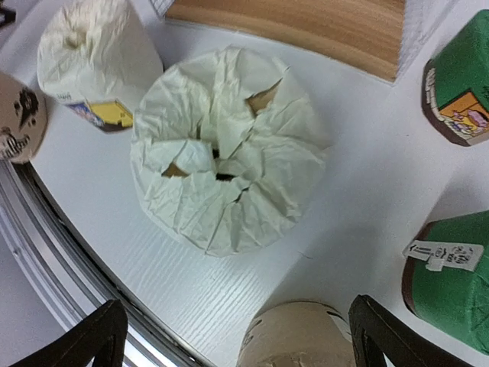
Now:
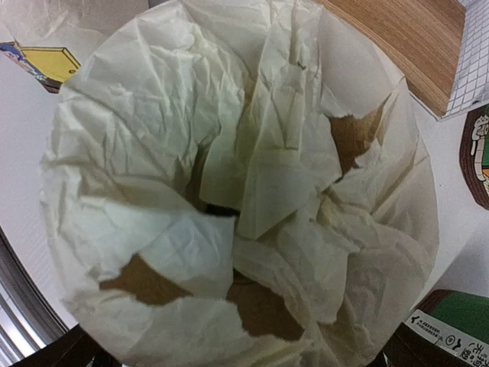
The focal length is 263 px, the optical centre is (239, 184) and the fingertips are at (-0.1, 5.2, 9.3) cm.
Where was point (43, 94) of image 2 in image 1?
[103, 134]
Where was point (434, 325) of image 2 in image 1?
[426, 246]
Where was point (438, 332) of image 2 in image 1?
[429, 250]
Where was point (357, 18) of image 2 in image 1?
[306, 30]
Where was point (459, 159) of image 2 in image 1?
[422, 110]
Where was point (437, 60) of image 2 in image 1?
[380, 38]
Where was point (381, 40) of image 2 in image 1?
[327, 40]
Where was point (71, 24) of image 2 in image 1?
[119, 85]
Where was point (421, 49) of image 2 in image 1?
[364, 35]
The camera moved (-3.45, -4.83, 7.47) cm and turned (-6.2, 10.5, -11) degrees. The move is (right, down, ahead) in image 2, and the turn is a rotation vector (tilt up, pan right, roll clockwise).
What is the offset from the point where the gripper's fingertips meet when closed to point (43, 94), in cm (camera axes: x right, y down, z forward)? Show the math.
Same point in image 1: (103, 134)
Lens distortion: too large to triangulate
Depth ≈ 16.7 cm
Right of the camera ≈ -16.1 cm
Down from the camera ≈ -7.4 cm
Offset = (right, down, depth) - fingertips = (-16.1, -7.4, 16.7) - (-0.1, 5.2, 9.3) = (-16.0, -12.6, 7.4) cm
Would closing now pinch that exact spot? no
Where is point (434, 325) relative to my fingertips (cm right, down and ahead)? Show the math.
Same point in image 1: (426, 246)
Lens distortion: too large to triangulate
Depth ≈ 14.3 cm
Right of the camera ≈ 15.0 cm
Down from the camera ≈ 10.9 cm
Offset = (right, down, depth) - fingertips = (15.0, 10.9, 14.3) - (-0.1, 5.2, 9.3) = (15.1, 5.7, 5.0) cm
Would closing now pinch that exact spot? no
